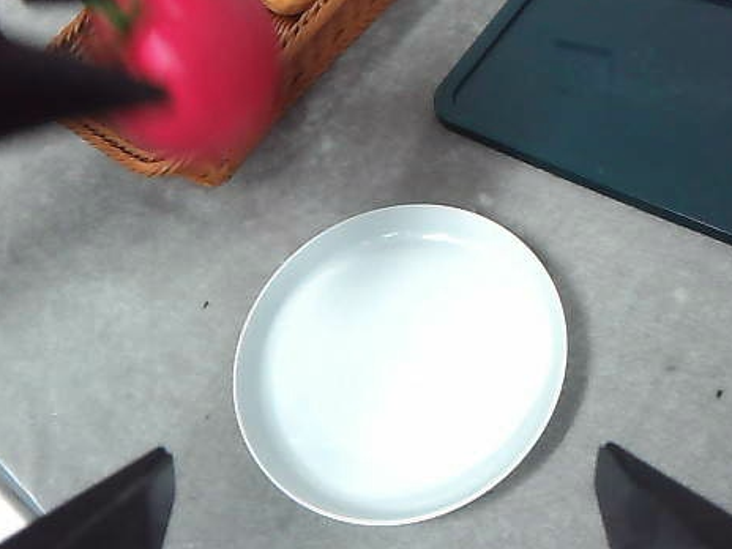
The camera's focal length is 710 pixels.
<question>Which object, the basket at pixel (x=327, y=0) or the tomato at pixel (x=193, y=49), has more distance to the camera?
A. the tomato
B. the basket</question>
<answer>B</answer>
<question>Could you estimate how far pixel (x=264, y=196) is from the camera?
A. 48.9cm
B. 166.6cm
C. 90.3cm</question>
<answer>A</answer>
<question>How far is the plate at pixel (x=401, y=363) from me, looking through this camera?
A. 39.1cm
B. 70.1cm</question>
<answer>A</answer>
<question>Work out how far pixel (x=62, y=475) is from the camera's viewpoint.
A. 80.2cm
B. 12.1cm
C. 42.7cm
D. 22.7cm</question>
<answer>C</answer>
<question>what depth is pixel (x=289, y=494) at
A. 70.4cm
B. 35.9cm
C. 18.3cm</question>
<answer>B</answer>
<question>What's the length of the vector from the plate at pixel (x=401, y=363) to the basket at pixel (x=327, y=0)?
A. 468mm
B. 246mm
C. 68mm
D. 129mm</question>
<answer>B</answer>
